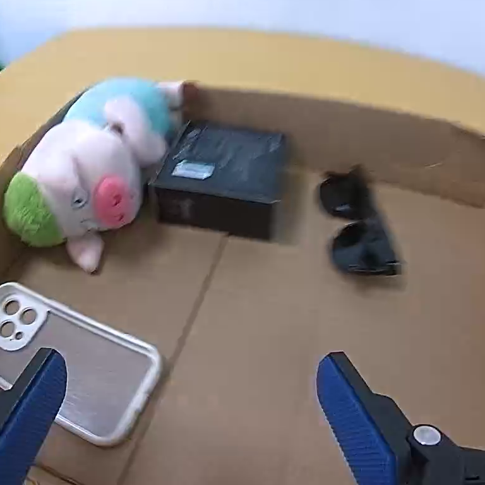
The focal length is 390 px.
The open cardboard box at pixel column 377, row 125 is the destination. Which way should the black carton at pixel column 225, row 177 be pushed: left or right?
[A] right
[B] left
[A]

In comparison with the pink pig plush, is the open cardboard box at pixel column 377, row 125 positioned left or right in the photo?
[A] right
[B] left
[A]

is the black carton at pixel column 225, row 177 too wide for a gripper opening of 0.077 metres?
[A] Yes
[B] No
[A]

